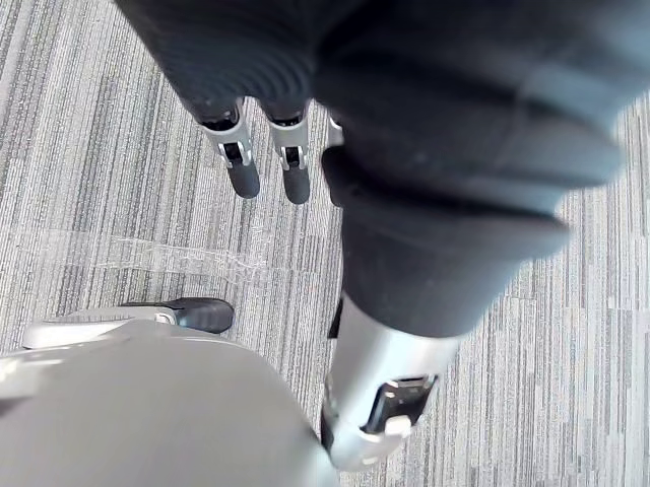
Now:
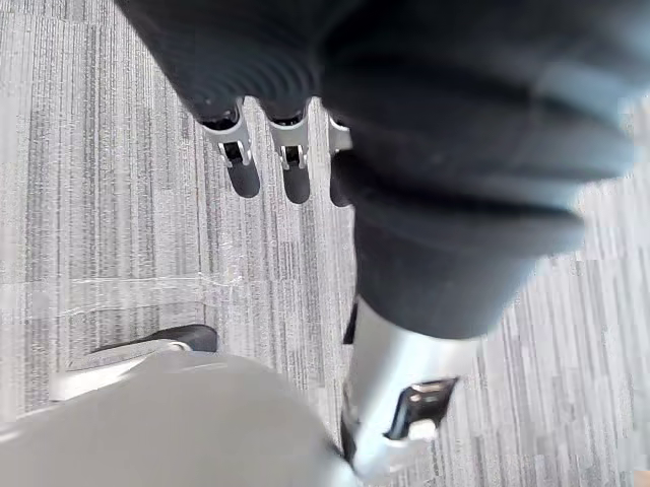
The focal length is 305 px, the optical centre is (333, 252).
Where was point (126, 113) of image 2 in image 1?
hidden
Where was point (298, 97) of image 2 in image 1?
on the gripper
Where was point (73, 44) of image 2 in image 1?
hidden
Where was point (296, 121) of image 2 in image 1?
on the gripper
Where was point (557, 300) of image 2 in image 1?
[581, 345]
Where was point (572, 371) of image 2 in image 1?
[585, 422]
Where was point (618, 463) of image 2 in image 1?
out of view
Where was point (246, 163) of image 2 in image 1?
on the gripper
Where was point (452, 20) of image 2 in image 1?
on the gripper
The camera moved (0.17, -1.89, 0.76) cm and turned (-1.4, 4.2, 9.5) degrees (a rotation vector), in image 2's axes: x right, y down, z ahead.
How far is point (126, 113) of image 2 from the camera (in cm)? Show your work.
In image 1: hidden, so can't triangulate
Estimated depth ≈ 53.9 cm
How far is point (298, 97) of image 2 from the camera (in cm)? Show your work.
In image 1: it moves with the camera, so can't triangulate
Estimated depth ≈ 8.2 cm
